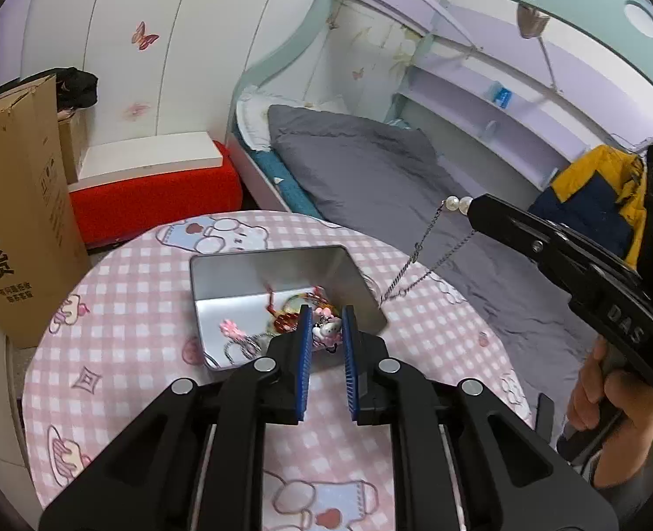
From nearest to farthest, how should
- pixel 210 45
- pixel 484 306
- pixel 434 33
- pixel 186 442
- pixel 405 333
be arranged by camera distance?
1. pixel 186 442
2. pixel 405 333
3. pixel 484 306
4. pixel 210 45
5. pixel 434 33

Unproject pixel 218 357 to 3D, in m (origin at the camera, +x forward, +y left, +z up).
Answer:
(0.208, 0.091, -0.079)

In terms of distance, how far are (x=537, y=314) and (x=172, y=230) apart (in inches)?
42.32

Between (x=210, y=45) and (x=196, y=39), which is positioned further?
(x=210, y=45)

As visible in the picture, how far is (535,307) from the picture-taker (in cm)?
77.1

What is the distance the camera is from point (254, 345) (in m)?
0.23

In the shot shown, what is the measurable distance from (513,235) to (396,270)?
0.27 metres

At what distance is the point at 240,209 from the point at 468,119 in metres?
1.42

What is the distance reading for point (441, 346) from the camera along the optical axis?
296 mm

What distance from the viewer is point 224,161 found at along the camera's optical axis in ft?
3.58

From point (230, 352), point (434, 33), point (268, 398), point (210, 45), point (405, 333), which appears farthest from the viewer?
point (434, 33)

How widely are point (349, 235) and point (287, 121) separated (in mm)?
898

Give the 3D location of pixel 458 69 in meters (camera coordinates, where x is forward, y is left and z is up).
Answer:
(1.236, -0.847, 1.228)

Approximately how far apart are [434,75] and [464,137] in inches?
19.00

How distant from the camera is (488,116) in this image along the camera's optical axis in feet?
3.93

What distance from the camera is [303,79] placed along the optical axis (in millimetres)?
1199

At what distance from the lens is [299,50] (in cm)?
102.1

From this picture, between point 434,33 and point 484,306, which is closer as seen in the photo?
point 484,306

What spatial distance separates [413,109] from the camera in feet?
5.38

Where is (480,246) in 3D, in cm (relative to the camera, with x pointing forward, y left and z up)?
(92.3, -59.3, 6.5)

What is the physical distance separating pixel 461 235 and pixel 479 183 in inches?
28.63

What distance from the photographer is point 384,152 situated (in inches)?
48.53

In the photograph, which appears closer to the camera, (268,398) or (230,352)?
(268,398)
